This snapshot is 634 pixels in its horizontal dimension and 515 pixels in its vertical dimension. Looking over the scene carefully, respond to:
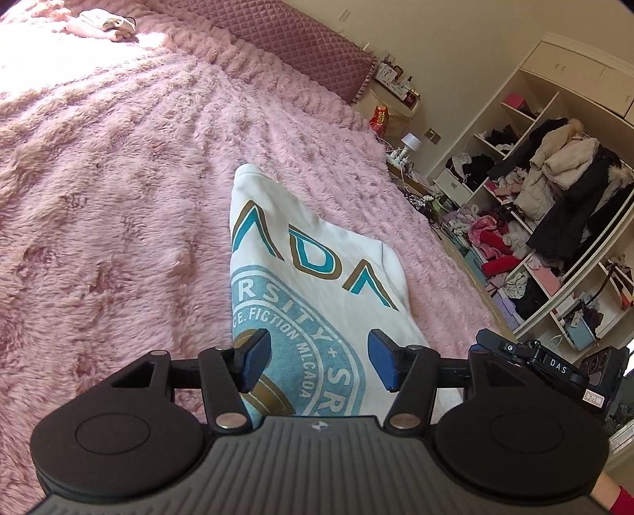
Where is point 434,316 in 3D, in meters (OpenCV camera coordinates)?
(0.192, 0.089, 0.458)

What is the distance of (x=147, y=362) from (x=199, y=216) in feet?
0.76

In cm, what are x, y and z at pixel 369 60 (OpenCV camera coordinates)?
(34.3, -137.3, 165.1)

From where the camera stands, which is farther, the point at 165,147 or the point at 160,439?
the point at 165,147

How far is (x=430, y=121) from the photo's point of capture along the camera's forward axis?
2.27m

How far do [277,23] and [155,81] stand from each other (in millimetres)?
1330

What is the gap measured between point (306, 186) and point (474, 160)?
8.562 feet

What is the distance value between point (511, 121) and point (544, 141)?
848 millimetres

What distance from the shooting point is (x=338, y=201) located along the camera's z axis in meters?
0.57

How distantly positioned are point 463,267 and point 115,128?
1.26m

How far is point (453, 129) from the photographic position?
7.780 ft

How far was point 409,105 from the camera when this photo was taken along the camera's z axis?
1.95m

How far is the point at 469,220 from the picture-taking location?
7.337ft

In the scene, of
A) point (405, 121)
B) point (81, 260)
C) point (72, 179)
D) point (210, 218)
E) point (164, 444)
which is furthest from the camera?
point (405, 121)

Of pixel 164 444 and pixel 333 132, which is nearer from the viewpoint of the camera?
pixel 164 444

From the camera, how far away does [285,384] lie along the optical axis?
19.9 cm

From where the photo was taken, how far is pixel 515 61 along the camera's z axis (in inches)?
72.74

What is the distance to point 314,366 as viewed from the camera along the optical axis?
0.22m

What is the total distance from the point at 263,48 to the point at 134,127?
1.54 meters

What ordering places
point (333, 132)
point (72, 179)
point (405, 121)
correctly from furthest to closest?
point (405, 121) → point (333, 132) → point (72, 179)

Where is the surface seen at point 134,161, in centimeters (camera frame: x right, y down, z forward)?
(-21.7, -11.9, 28.4)

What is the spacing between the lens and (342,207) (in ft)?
1.81
